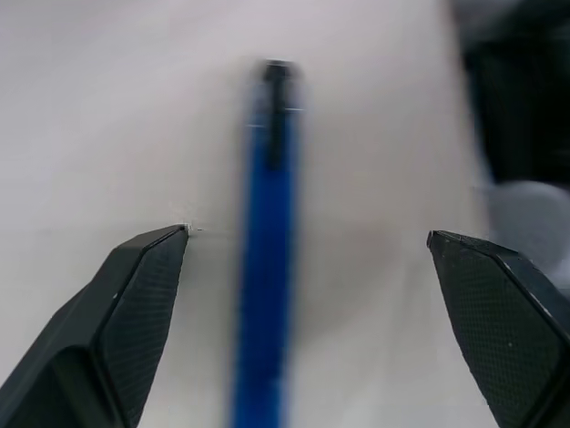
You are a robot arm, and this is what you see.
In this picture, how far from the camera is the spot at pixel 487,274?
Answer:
7.4 centimetres
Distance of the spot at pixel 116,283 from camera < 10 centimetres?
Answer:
yep
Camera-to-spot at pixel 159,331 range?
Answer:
7.6 centimetres
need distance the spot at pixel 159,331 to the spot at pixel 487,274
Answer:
7.0 centimetres
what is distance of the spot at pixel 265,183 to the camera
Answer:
10.5 centimetres
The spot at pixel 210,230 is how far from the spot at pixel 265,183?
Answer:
2.1 centimetres
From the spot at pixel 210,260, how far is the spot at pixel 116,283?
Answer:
3.5 centimetres
